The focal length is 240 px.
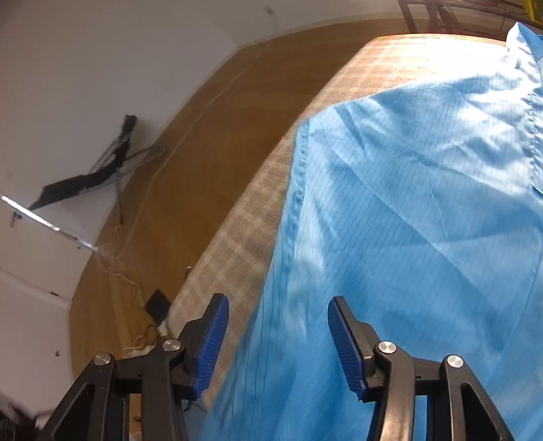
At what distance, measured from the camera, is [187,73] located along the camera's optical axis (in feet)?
6.51

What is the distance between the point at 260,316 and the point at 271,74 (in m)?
1.43

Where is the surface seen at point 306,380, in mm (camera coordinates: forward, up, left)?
(155, -119, -26)

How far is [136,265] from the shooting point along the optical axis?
3.844 feet

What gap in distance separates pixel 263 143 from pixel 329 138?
0.71 metres

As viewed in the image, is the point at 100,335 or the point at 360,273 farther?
the point at 100,335

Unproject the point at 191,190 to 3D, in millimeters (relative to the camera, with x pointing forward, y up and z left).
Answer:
(1122, 144, 380)

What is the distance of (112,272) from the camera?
1.39m

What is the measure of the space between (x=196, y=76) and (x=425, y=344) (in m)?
2.60

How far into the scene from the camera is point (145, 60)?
1.68 metres

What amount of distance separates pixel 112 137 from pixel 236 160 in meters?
1.63

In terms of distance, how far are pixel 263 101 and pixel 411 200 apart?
1.14 metres

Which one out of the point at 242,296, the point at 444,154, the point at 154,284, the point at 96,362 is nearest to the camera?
the point at 96,362

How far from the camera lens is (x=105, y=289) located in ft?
4.44

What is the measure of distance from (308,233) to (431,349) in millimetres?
139

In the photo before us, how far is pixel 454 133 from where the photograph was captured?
17.1 cm

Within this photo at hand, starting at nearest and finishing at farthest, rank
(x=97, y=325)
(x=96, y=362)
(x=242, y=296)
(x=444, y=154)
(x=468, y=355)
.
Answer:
1. (x=96, y=362)
2. (x=468, y=355)
3. (x=444, y=154)
4. (x=242, y=296)
5. (x=97, y=325)

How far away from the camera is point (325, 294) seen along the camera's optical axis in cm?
17.9

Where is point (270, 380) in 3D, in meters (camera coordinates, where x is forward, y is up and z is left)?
(0.171, -0.130, 0.001)

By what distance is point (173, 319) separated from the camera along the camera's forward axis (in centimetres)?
32.1

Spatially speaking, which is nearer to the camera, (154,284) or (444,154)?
(444,154)

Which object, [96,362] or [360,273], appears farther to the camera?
[360,273]

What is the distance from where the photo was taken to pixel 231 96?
1436 mm
